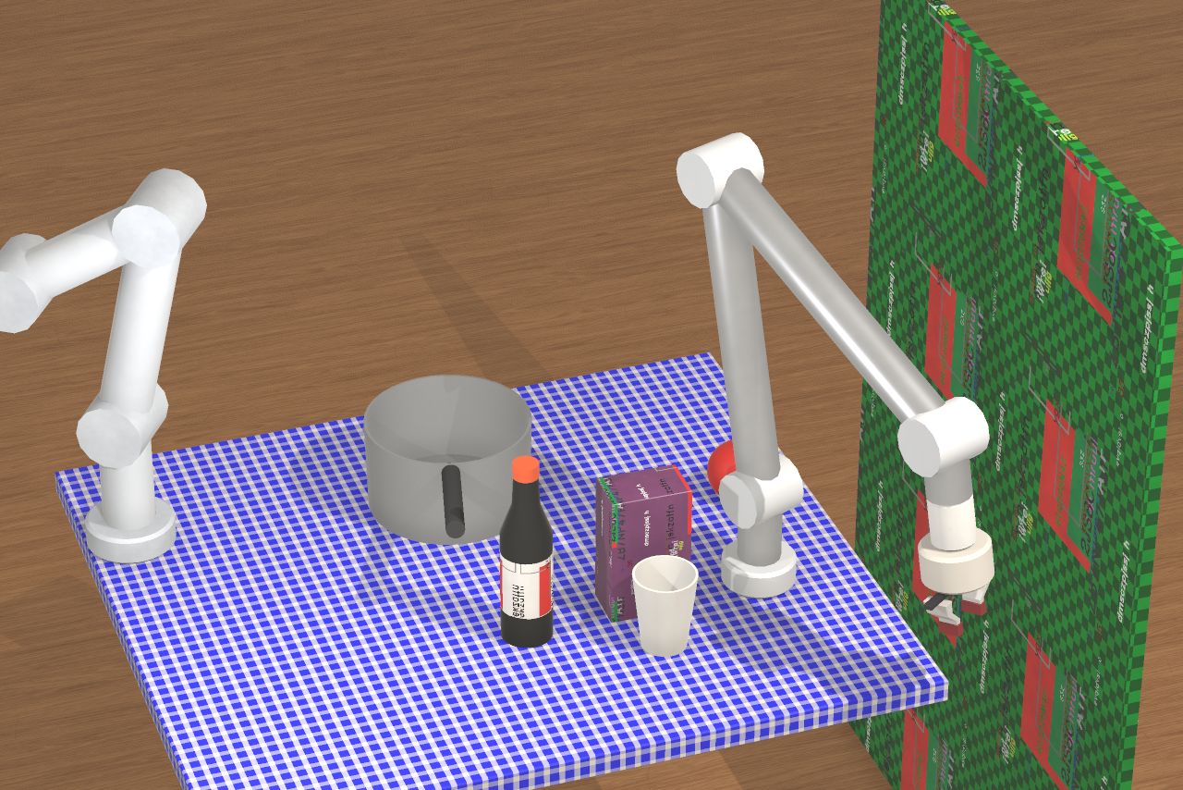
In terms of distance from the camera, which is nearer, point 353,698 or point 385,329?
point 353,698

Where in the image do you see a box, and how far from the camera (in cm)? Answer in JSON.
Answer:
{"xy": [638, 530], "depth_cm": 430.2}

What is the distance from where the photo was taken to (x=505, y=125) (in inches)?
266.46

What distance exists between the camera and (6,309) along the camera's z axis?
425.6 centimetres

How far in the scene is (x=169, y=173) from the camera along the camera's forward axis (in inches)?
167.53

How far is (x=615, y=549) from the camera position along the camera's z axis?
14.125 ft

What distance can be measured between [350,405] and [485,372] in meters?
0.233

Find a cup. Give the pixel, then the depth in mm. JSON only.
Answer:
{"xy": [664, 602], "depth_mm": 4252}

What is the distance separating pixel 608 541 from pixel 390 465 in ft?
1.007

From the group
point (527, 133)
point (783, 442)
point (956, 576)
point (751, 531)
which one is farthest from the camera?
point (527, 133)

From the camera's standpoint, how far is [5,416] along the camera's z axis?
5943 mm

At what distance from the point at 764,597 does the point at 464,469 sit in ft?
1.249

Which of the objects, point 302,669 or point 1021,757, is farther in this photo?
point 1021,757

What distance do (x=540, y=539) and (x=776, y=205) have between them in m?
0.458

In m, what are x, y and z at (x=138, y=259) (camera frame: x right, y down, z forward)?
(-0.505, -0.151, 4.231)

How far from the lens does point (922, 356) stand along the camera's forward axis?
477.0cm

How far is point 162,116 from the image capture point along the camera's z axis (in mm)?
6794

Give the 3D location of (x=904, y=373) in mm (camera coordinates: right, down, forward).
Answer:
(334, -23, 4058)

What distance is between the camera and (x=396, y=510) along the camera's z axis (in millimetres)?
4489
